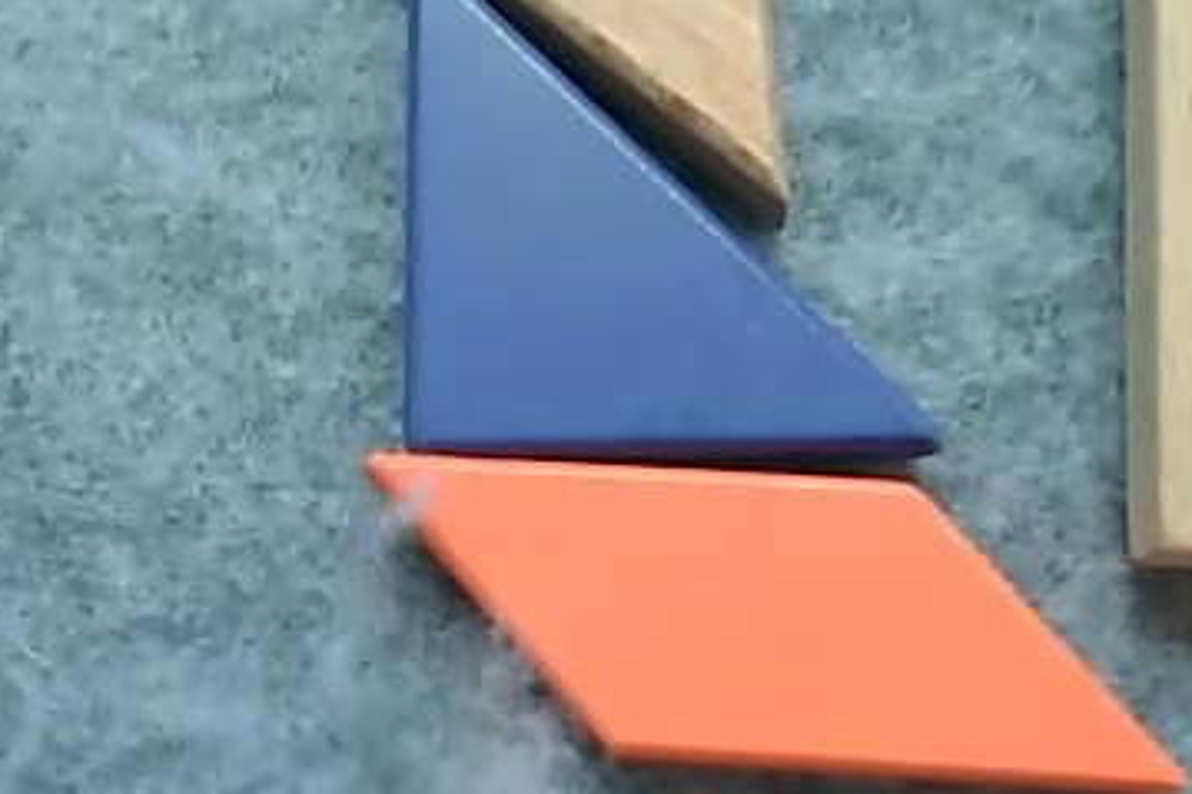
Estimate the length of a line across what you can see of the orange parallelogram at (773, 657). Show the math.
Actual size ≈ 2.5 cm
Edge pixels: (766, 770), (787, 475)
Size in the image = sqrt((787 - 766)^2 + (770 - 475)^2) = 296 px
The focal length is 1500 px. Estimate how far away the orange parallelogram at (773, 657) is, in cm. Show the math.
Depth = focal length * actual size / size in the image = 1500 * 2.5 / 296 = 12.7 cm
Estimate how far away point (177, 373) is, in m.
0.140
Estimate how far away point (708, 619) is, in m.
0.126
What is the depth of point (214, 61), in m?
0.144
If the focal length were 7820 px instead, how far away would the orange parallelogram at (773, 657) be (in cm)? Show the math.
Depth = focal length * actual size / size in the image = 7820 * 2.5 / 296 = 66.0 cm
